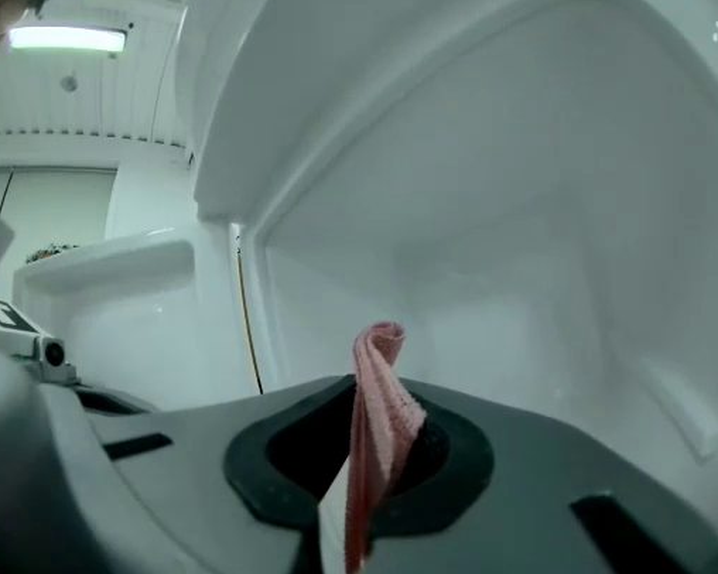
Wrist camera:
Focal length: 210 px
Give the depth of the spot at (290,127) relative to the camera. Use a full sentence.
Looking through the camera, the spot at (290,127) is about 8.8 centimetres away.
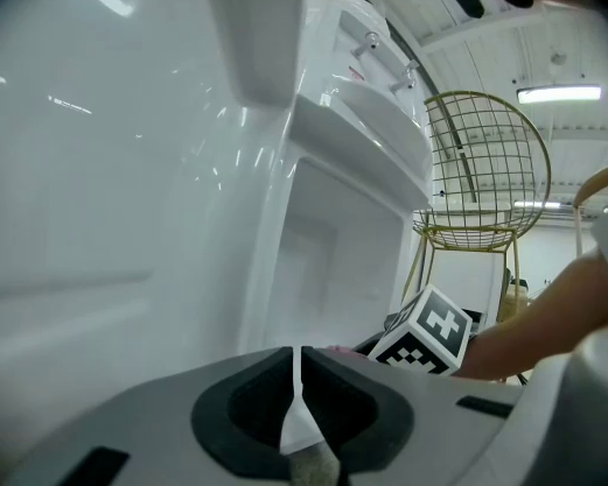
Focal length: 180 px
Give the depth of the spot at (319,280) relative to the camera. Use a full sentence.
Looking through the camera, the spot at (319,280) is about 39.5 centimetres away.
